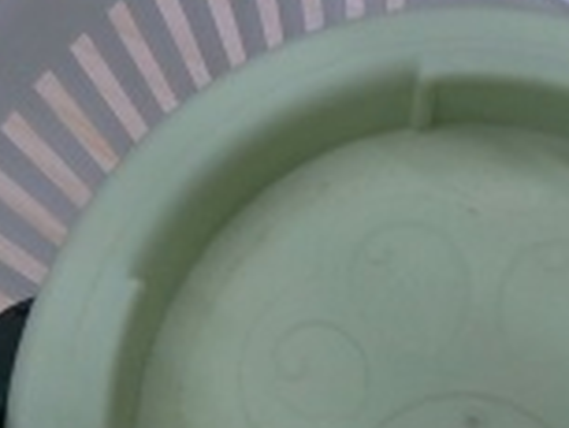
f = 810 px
Question: The surface at (35, 1) vs the pale green round dish at (485, 385), which is nearer the lens?
(1) the pale green round dish at (485, 385) (2) the surface at (35, 1)
Answer: 1

Question: Estimate depth: the surface at (362, 385).
(1) 48 millimeters (2) 73 millimeters (3) 21 millimeters (4) 32 millimeters
Answer: 2

Question: what is distance of the surface at (422, 87) to the camera
(1) 16 millimeters (2) 76 millimeters (3) 35 millimeters (4) 166 millimeters
Answer: 2

